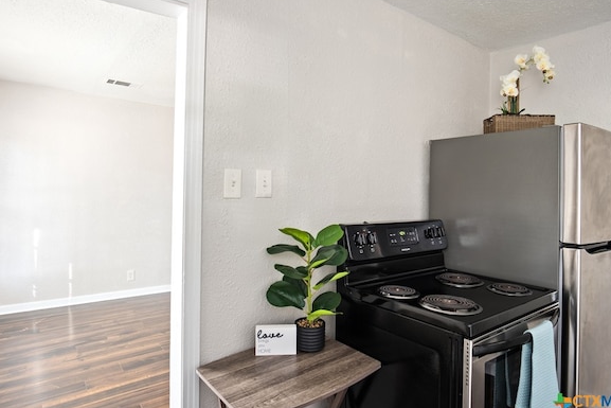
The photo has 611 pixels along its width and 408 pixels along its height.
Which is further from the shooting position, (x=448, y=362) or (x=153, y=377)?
(x=153, y=377)

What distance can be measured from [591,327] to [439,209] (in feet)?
2.87

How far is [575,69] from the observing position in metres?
2.29

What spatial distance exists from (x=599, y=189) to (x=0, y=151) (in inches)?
197

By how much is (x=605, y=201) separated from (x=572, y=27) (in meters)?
1.19

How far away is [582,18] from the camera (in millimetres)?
2103

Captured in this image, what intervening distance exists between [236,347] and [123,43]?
7.93 feet

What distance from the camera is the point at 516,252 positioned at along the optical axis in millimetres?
1764

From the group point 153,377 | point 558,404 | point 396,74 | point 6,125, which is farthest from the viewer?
point 6,125

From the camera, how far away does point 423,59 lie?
7.06ft

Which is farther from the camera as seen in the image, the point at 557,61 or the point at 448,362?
the point at 557,61

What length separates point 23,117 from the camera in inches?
151

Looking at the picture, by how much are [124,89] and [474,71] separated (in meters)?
3.51

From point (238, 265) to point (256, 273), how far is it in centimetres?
9

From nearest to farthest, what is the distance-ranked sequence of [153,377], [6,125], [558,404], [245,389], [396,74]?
[245,389], [558,404], [396,74], [153,377], [6,125]

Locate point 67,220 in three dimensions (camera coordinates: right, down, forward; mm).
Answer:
(-2699, 190, 4109)

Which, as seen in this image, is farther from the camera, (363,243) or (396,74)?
(396,74)

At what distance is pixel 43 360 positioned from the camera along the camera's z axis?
2.74m

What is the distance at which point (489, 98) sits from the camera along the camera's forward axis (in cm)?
264

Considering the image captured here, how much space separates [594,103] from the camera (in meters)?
2.21

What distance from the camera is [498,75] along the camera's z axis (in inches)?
102

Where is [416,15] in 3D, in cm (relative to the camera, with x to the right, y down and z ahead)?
(64, -109, 207)

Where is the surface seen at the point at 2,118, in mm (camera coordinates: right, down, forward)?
(-3140, -891, 3741)
